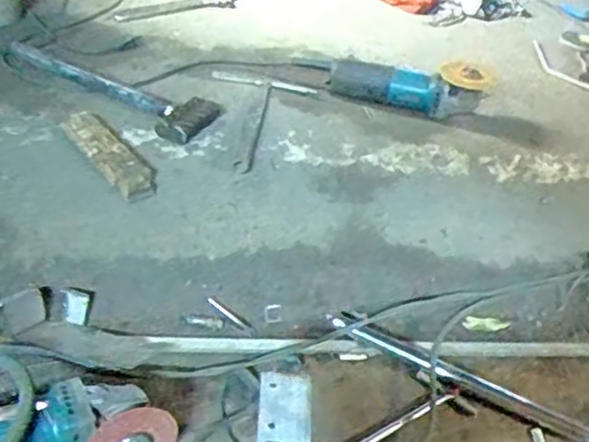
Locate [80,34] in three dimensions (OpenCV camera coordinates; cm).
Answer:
(-38.9, -34.0, 128.3)

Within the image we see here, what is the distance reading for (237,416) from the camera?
27.66 inches

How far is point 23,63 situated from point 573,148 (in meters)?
0.86

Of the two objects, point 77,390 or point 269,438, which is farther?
point 77,390

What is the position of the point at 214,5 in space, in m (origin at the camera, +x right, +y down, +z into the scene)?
(-0.163, -0.436, 1.417)

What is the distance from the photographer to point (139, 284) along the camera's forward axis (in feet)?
2.64

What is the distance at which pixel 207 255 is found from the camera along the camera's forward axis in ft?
2.75

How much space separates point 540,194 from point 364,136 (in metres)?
0.27

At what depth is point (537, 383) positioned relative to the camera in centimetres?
77.8

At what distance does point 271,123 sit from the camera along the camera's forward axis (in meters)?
1.06

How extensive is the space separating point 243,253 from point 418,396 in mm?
268

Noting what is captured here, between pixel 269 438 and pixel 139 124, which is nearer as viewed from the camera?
pixel 269 438

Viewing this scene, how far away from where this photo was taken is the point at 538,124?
3.731ft

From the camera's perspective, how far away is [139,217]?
2.860 feet

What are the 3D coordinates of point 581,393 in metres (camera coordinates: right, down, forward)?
(0.323, 0.194, 0.768)

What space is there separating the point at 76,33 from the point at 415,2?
2.358 feet

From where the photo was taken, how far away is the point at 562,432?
2.359ft

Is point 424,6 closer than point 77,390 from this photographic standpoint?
No

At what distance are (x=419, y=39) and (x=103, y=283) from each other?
860 mm

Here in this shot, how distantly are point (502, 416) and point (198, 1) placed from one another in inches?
40.53

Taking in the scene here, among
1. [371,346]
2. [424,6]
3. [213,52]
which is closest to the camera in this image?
[371,346]

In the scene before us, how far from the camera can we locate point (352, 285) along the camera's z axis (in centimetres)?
83.8

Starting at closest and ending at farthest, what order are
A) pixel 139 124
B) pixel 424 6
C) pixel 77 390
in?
1. pixel 77 390
2. pixel 139 124
3. pixel 424 6
